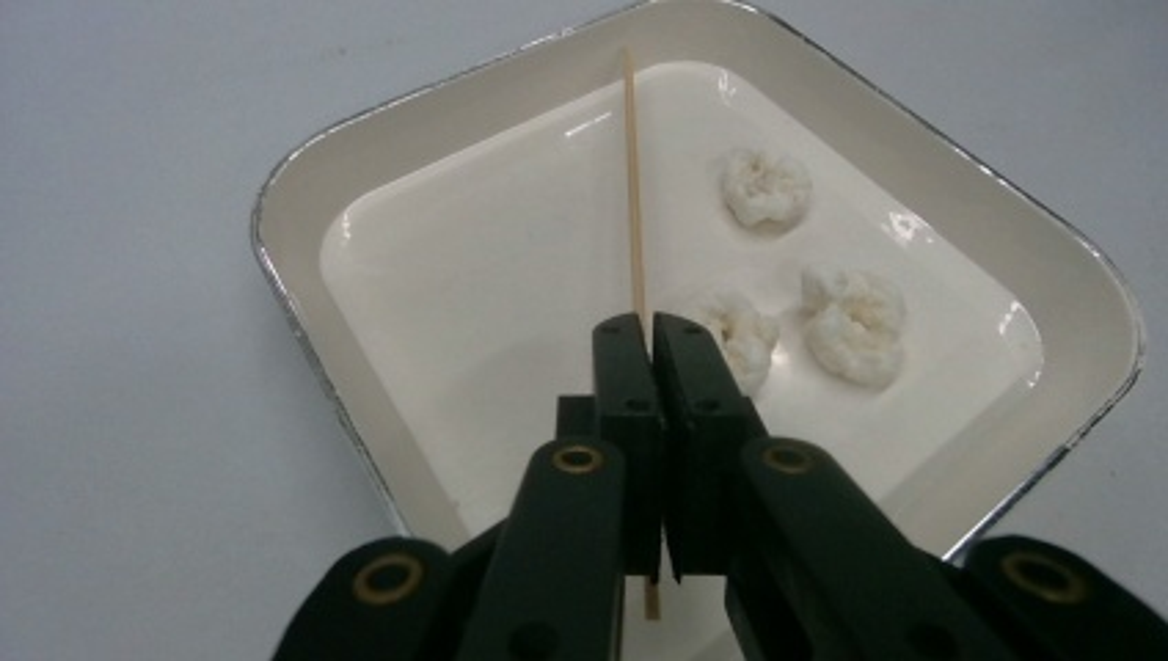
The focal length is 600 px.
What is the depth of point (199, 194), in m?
0.157
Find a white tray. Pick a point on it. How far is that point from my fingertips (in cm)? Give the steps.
Where the fingertips would meet: pixel (635, 370), depth ≈ 11.4 cm
White tray: pixel (439, 218), depth ≈ 15.2 cm
Forward = object depth - fingertip depth = 15.2 - 11.4 = 3.8 cm
Right of the fingertips ≈ -4.7 cm
Down from the fingertips ≈ -3.6 cm
Straight-line distance = sqrt(forward^2 + right^2 + down^2) = sqrt(3.8^2 + (-4.7)^2 + (-3.6)^2) = 7.0 cm
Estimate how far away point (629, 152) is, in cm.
16.3
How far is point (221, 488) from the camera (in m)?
0.119
